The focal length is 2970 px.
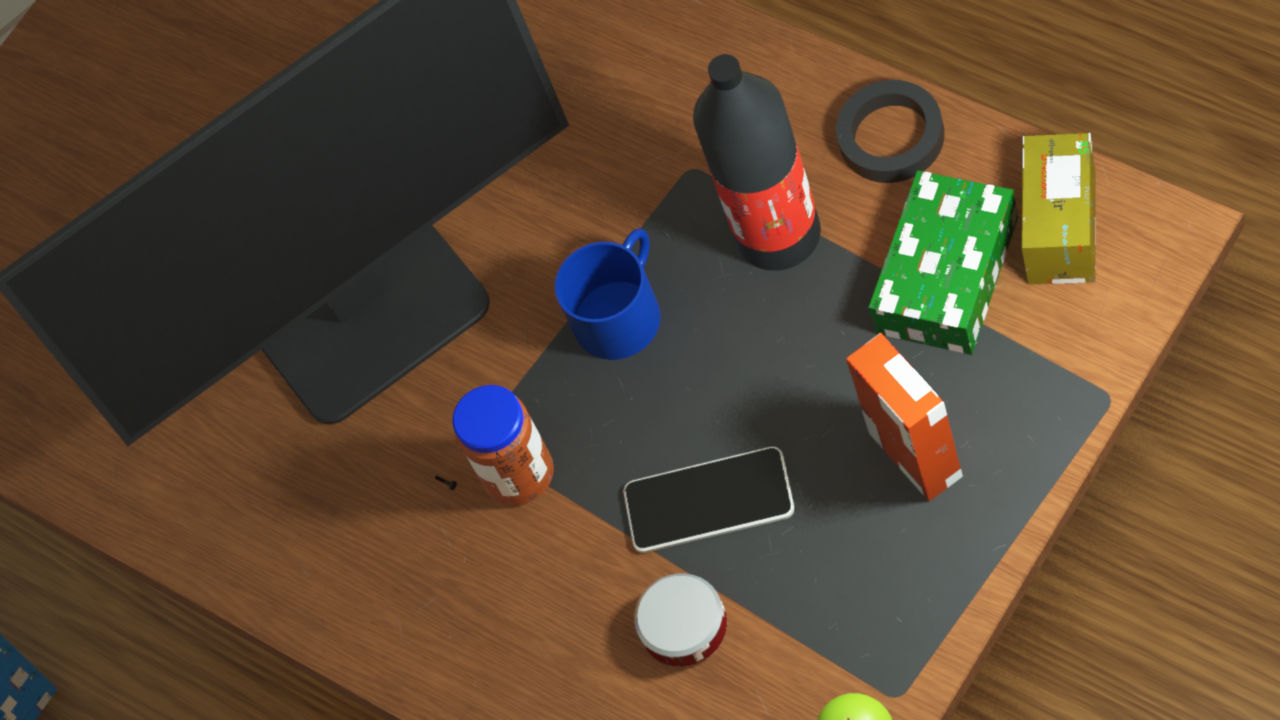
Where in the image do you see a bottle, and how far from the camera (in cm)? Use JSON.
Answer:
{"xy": [756, 167], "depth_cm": 283.2}

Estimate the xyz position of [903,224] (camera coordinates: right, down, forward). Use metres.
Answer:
(0.260, -0.134, 2.935)

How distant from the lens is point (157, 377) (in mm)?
2929

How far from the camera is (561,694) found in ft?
9.32

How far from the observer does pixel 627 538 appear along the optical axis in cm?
290.3

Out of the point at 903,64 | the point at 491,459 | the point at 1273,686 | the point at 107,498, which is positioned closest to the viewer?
the point at 491,459

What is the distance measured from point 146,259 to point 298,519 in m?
0.34

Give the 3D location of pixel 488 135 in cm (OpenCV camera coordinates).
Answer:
(-15.2, -22.5, 297.7)

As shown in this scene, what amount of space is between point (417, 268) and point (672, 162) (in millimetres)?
287

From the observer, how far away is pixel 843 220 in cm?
301.8

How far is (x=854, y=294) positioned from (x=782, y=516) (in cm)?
25.2

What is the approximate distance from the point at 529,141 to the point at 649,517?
415mm

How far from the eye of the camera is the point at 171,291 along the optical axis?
2.85 meters

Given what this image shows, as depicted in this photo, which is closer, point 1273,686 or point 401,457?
point 401,457

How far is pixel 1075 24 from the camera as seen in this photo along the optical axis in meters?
3.94

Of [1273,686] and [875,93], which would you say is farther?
[1273,686]

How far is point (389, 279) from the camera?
3085 millimetres

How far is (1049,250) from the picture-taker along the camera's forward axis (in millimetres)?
2876
